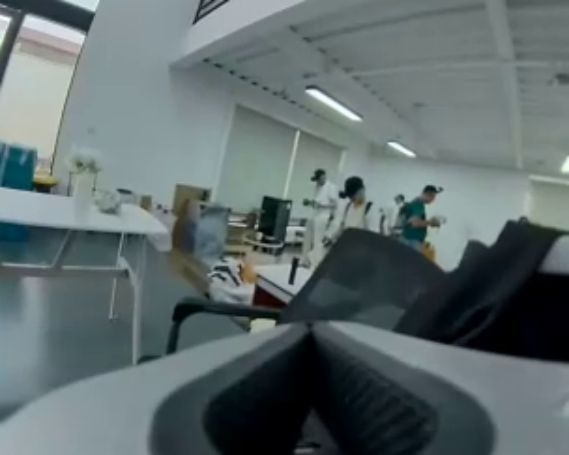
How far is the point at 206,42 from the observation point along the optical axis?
267.4 cm

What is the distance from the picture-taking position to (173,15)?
3262mm

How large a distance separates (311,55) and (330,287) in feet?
9.042

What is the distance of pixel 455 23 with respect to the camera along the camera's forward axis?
167.8cm

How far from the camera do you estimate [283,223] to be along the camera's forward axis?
16.002 feet

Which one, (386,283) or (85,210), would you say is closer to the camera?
(386,283)

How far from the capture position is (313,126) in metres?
5.580

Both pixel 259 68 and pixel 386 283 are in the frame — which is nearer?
pixel 386 283

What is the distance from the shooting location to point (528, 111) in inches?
103.20

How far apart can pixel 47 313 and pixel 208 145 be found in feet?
11.010

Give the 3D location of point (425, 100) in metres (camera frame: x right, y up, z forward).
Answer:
(1.927, 1.699, 3.329)

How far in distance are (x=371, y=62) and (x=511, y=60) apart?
1.518 m

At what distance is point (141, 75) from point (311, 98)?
2.754 metres

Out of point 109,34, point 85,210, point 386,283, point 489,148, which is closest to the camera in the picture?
point 386,283

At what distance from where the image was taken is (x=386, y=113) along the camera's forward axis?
4.023 metres

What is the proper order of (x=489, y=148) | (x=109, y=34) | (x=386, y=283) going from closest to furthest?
(x=386, y=283), (x=109, y=34), (x=489, y=148)

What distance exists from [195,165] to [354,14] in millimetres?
3106

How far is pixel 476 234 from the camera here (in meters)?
5.141

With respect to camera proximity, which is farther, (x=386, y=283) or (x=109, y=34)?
(x=109, y=34)

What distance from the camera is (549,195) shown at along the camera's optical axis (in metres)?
4.182

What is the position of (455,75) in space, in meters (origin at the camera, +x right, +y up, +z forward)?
(1.844, 1.590, 2.459)

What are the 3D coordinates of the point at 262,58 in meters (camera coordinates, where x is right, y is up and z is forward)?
(-0.304, 2.204, 3.311)

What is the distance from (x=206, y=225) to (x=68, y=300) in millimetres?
2369
